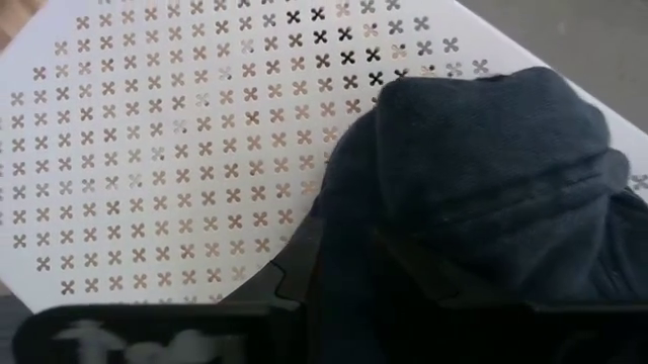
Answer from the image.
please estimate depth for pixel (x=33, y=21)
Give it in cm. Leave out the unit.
15.8
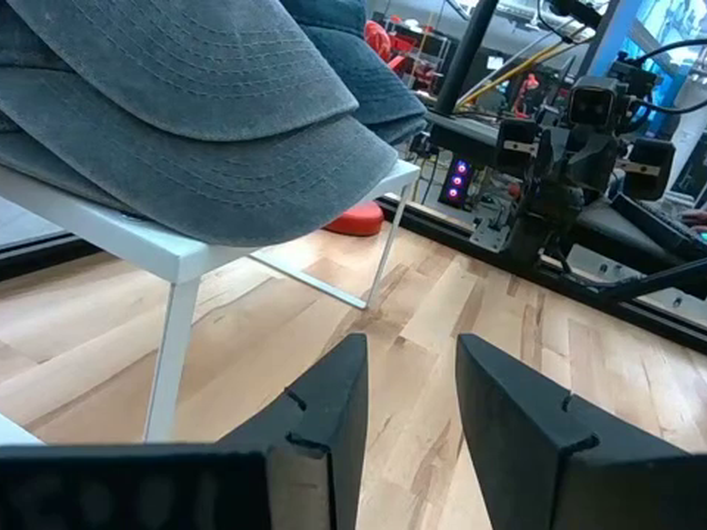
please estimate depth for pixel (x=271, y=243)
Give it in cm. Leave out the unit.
17.9
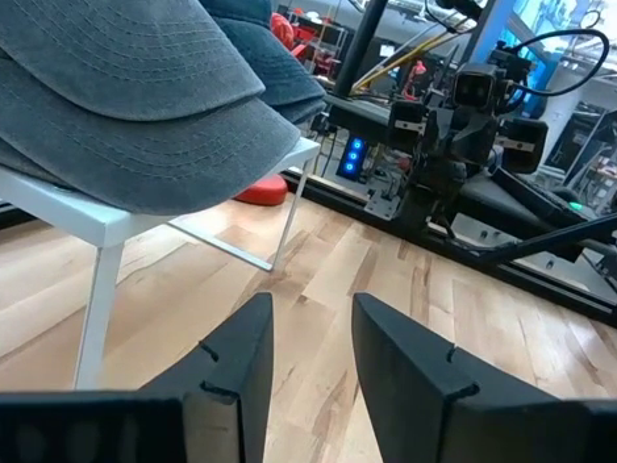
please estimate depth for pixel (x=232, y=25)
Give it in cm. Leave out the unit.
31.3
